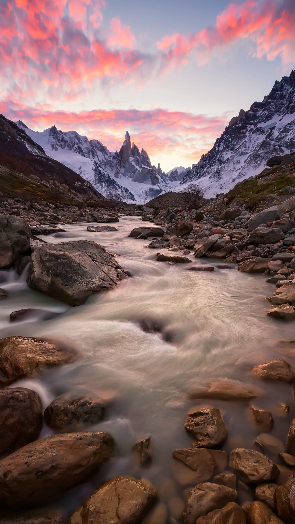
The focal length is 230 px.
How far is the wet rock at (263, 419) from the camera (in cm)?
267.0
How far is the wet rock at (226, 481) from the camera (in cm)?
206.6
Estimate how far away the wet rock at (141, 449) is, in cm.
246.1
